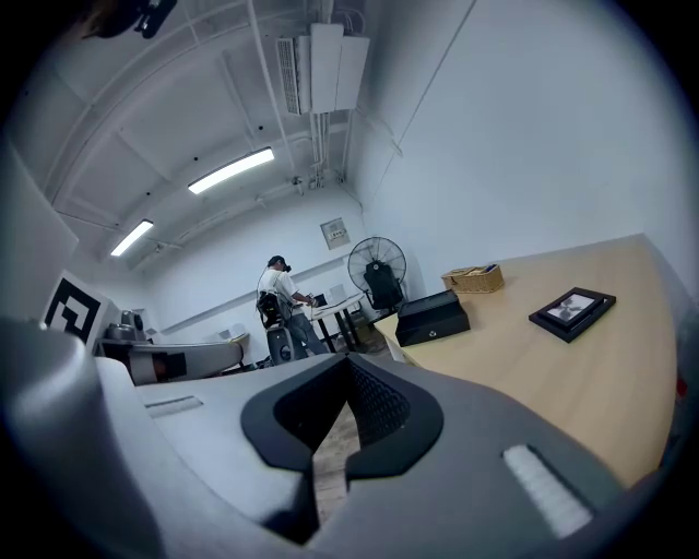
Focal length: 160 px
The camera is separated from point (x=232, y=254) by 2.88 m.
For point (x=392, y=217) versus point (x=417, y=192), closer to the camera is point (x=417, y=192).
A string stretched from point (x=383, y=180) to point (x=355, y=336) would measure 2.28 m.
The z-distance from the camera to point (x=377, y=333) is 2.59 m.
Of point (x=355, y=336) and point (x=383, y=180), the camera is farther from point (x=355, y=336).
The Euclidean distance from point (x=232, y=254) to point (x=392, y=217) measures 3.08 m.
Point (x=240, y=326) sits 2.78 m from the camera.
